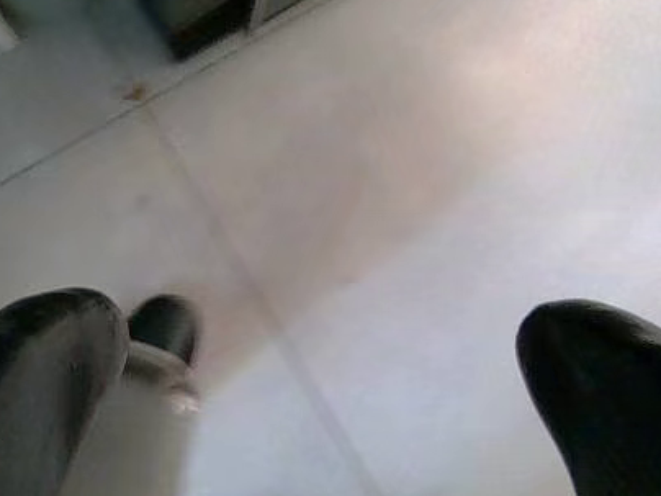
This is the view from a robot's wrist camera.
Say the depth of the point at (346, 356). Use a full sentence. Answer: The distance between the camera and the point at (346, 356) comes out to 64.7 centimeters.
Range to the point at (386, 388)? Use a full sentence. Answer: In camera coordinates, the point at (386, 388) has a depth of 65.5 centimeters.
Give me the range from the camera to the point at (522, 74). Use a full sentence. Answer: In camera coordinates, the point at (522, 74) has a depth of 68.4 centimeters.
